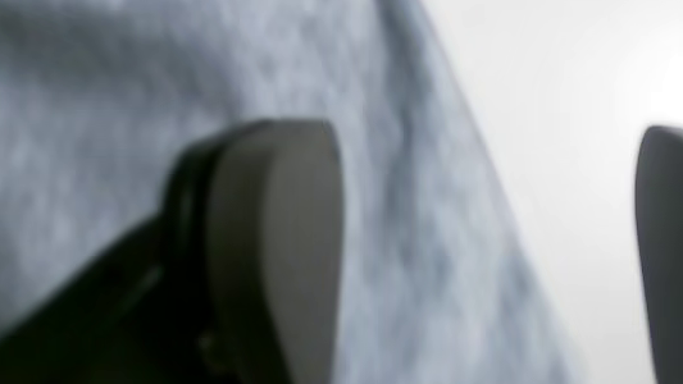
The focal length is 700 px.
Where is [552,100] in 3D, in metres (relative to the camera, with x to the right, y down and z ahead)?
(0.063, -0.027, 0.202)

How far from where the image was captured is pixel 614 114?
0.20 metres

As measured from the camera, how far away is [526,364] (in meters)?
0.18

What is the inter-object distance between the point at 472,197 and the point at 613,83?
59 mm

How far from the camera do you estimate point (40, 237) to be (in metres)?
0.18

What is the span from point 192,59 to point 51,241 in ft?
0.18

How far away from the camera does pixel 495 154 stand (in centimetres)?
19.7

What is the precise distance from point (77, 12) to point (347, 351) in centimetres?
10.9

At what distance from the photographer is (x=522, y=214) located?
0.19m

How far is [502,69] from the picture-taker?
203mm

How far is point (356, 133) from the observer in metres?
0.20

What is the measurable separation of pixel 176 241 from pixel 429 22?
13.5 centimetres

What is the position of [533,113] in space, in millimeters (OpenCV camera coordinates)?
(56, -23, 200)

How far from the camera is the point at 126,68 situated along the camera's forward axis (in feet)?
0.64

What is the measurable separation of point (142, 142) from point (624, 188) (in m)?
0.13

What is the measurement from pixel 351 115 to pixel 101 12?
0.220 ft

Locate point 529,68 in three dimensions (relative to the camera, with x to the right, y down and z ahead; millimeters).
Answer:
(56, -37, 203)

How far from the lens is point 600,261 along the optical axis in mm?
193
